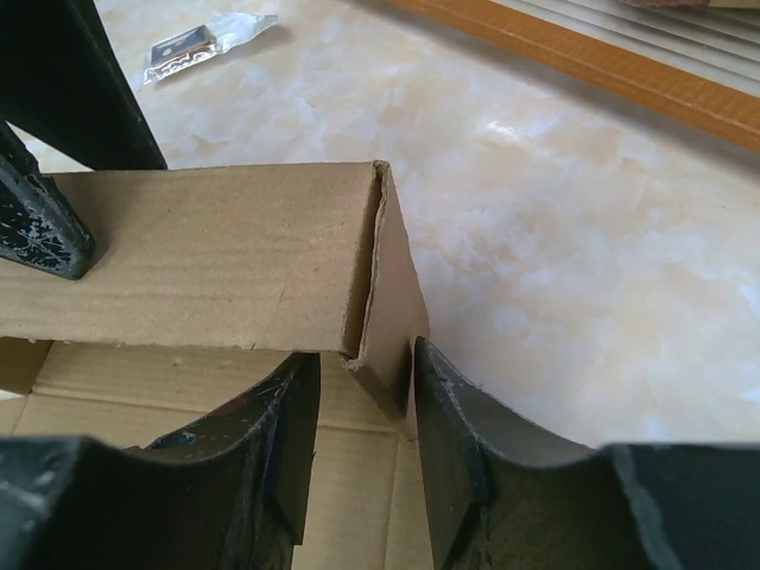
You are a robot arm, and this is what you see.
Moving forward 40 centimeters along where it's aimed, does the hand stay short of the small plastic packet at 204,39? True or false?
False
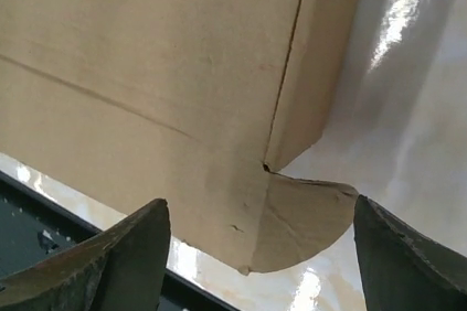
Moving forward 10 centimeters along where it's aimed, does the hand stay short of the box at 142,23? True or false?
False
